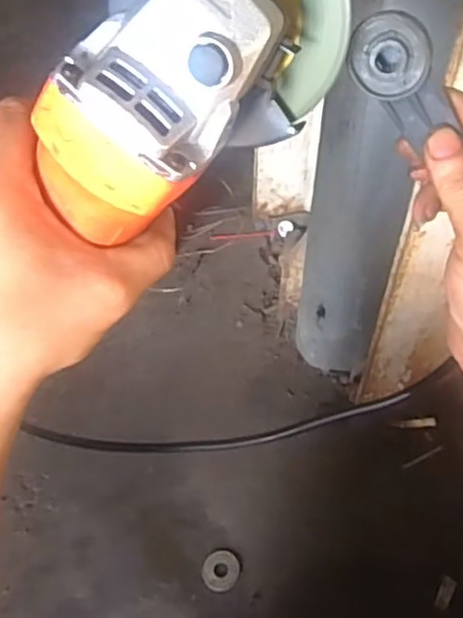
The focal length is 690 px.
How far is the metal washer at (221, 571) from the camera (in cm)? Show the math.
Edge pixels: (221, 548), (221, 593)
Physical span ≈ 5.3 cm
Apparent span = 593 − 548 = 45 px
Distance from the camera = focal length × physical span ÷ apparent span = 690 × 5.3 ÷ 45 = 81.3 cm
